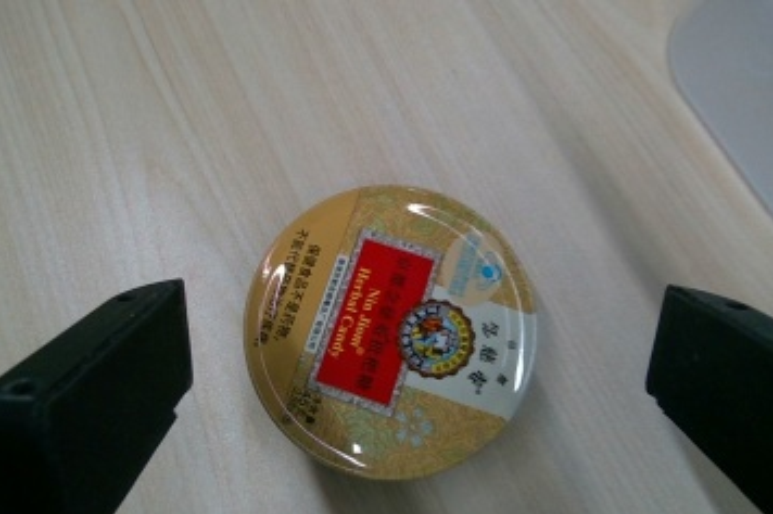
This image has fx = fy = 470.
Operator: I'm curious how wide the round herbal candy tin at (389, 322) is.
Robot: Just about 6.7 centimeters.
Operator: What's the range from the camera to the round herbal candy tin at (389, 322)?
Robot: The depth is 11.2 centimeters.
